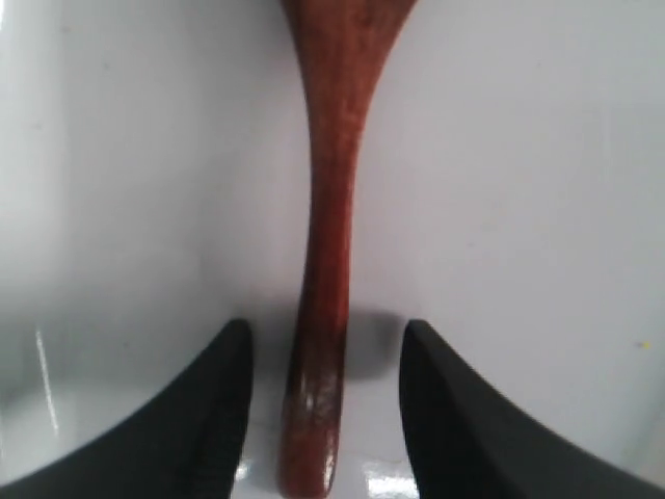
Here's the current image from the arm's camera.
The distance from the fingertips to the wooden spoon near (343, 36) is 72 millimeters.
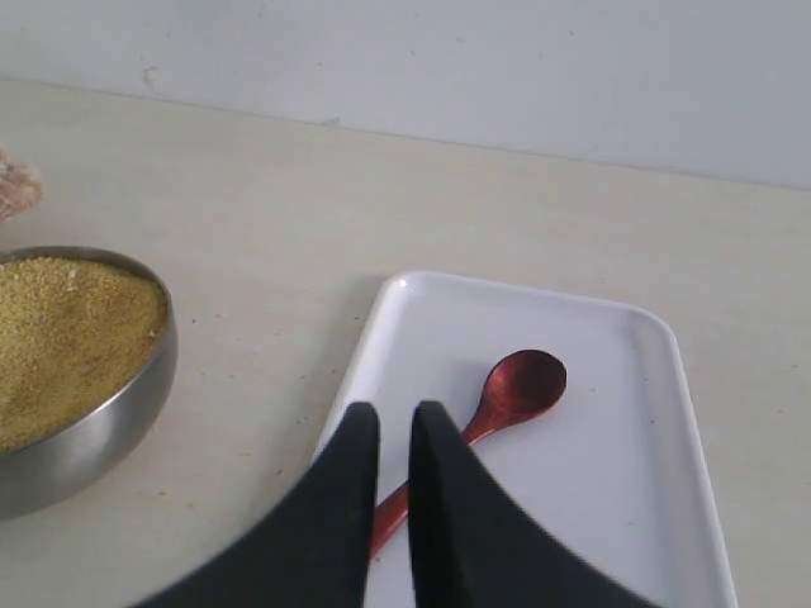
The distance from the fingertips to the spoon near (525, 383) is 253 millimeters.
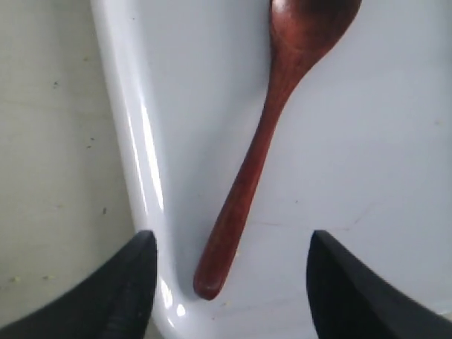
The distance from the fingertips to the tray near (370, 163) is 106 millimeters.
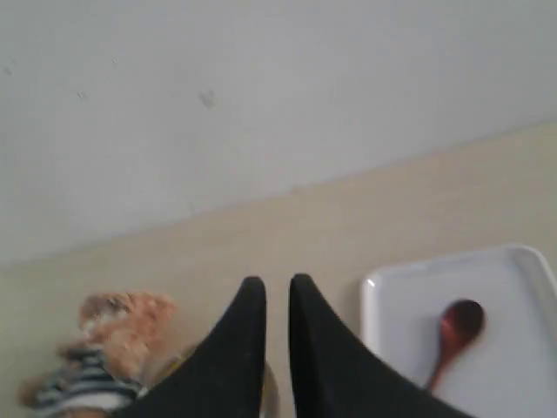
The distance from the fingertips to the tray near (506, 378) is 365 millimeters.
